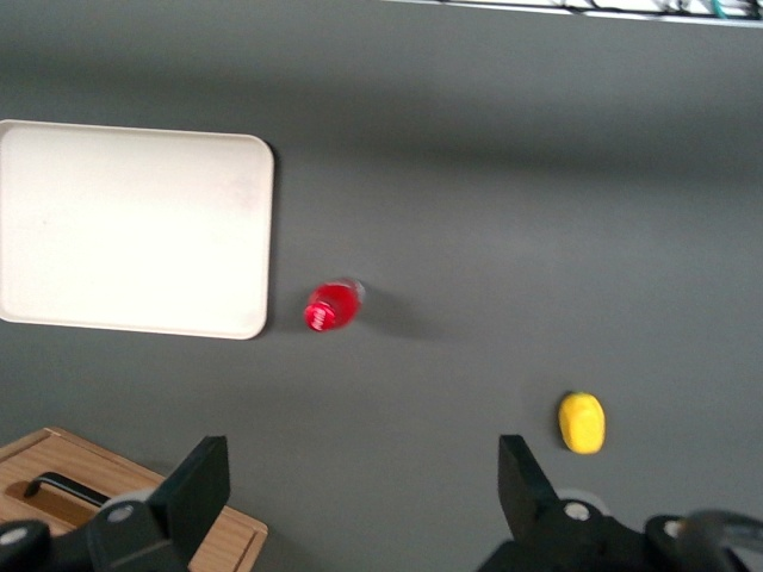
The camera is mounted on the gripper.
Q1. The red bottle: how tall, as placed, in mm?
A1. Roughly 180 mm

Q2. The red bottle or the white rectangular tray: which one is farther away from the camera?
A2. The white rectangular tray

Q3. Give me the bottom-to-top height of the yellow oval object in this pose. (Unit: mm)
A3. Roughly 43 mm

